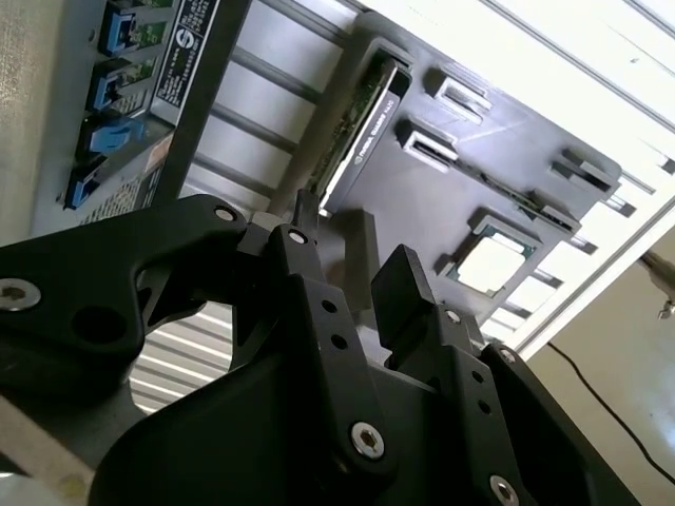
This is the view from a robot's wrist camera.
Operator: Let me know the depth of pixel (261, 42).
Robot: about 0.263 meters
Operator: The gpu @ (365, 110) further away than pixel (389, 406)? Return a boolean.
Robot: true
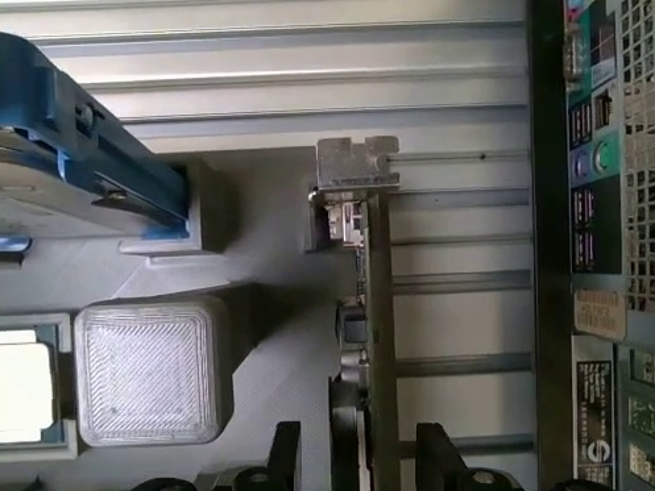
Operator: Let me know the depth of the gpu @ (363, 338).
Robot: about 0.167 meters
Operator: The grey square block @ (153, 371) further away than the processor chip @ (5, 383)? Return a boolean.
Robot: false
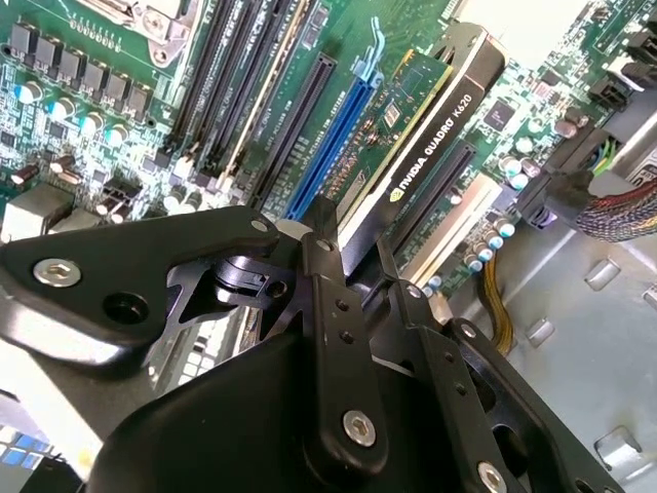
Operator: Let me know the depth of the gpu @ (436, 114).
Robot: about 0.115 meters
Operator: Pixel (495, 192) further away than pixel (445, 396)? Return a boolean.
Robot: true
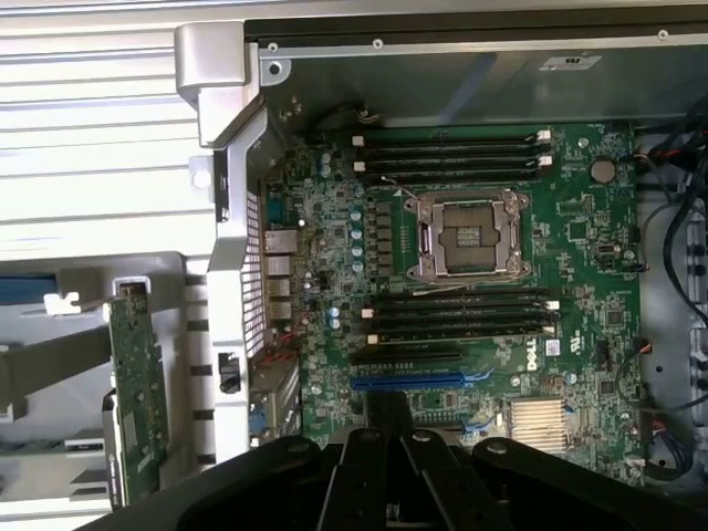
Operator: Let me know the depth of the gpu @ (138, 399).
Robot: about 0.319 meters
